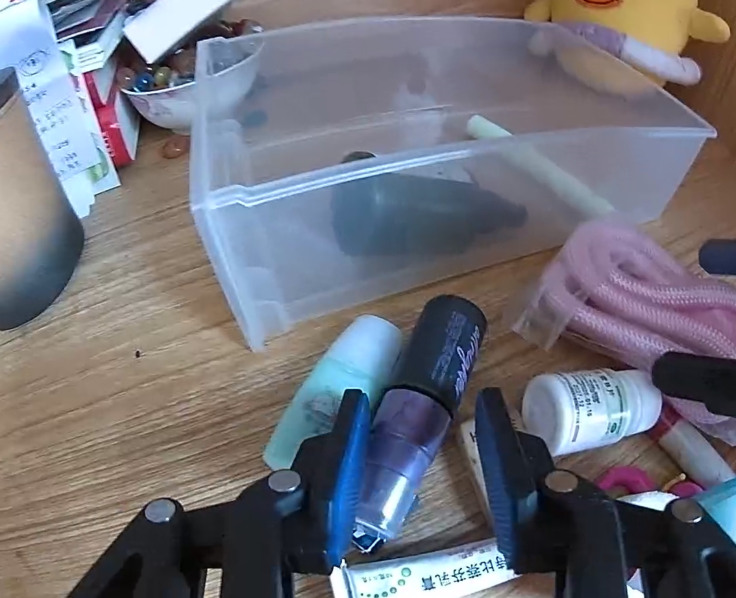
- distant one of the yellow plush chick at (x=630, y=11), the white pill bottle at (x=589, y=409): yellow plush chick
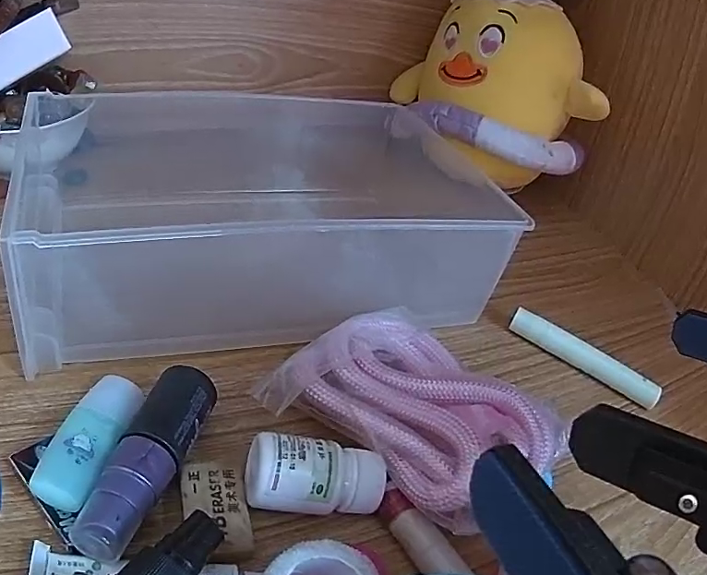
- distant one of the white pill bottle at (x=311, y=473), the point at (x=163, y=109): point at (x=163, y=109)
